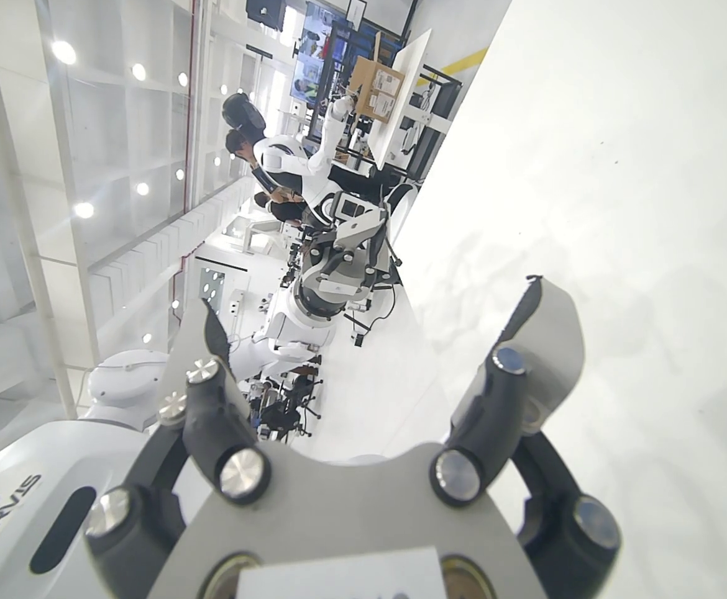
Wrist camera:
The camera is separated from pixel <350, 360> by 3.34 meters.
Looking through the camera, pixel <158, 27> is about 3.33 meters away.
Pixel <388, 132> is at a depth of 1.35 meters.
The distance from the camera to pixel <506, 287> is 0.29 meters.
